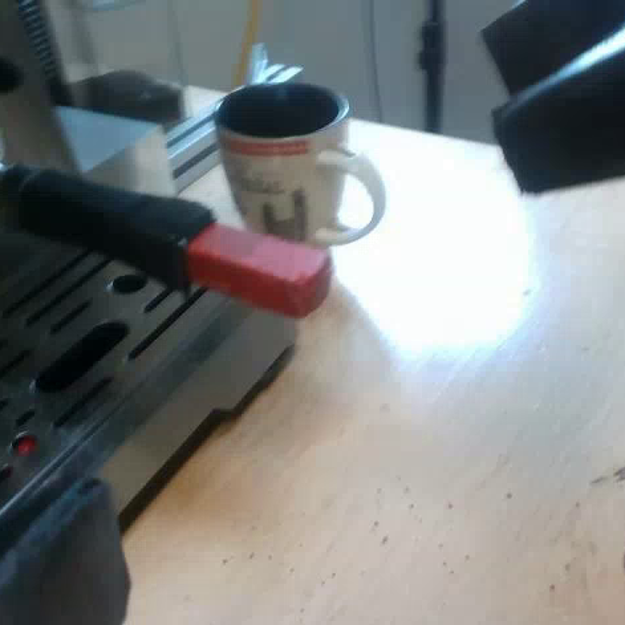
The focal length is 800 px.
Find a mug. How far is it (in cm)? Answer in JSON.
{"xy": [289, 165], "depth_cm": 46.1}
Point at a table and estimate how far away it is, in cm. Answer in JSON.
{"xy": [470, 439], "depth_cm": 40.3}
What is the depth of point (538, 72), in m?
0.24
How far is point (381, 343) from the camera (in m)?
0.46
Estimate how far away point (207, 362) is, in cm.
38.6
